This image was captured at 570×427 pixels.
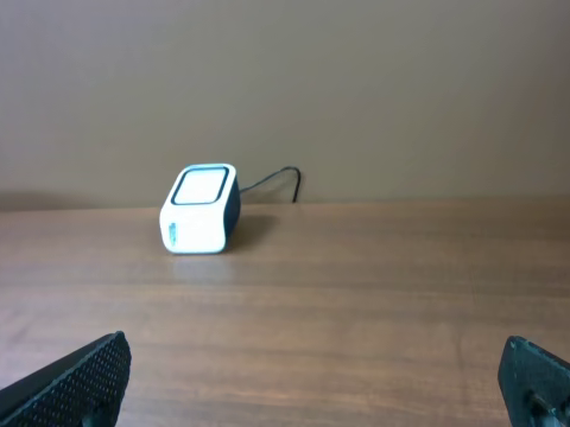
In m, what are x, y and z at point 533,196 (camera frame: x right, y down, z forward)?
(0.381, -0.026, 0.559)

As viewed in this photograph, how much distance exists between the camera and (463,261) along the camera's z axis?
0.43 metres

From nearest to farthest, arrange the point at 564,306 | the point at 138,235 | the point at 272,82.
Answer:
the point at 564,306 → the point at 272,82 → the point at 138,235

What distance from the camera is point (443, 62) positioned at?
0.51 m

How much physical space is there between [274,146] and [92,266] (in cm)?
31.4

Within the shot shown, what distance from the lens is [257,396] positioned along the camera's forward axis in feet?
1.02

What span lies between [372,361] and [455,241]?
0.23 m

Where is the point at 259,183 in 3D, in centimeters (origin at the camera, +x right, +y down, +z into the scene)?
(-4.1, -5.1, 65.7)

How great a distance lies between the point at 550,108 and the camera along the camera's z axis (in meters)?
0.51

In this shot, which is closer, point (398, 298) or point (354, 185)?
point (398, 298)

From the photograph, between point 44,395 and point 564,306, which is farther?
point 564,306

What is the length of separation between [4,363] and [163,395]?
181 millimetres

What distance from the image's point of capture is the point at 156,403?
1.048 feet

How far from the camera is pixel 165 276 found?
0.49 meters

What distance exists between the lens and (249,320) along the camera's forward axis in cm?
39.6

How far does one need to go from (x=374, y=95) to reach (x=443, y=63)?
0.335ft

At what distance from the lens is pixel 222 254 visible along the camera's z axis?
20.71 inches
